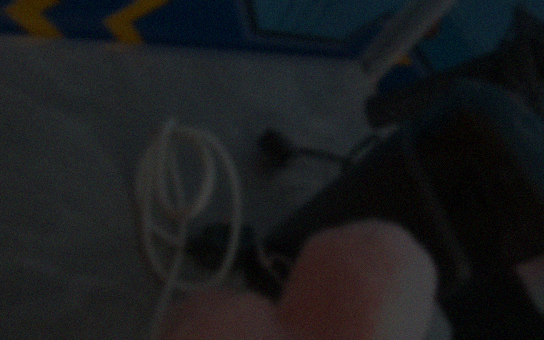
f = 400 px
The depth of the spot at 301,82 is 577 millimetres.
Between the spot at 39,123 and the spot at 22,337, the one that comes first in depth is the spot at 22,337.
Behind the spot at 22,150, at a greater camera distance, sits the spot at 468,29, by 350 millimetres.
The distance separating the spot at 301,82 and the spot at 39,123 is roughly 342 millimetres.
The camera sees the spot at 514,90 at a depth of 392 millimetres.
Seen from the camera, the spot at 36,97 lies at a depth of 343 millimetres.
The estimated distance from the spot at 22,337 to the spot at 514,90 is 456 millimetres.
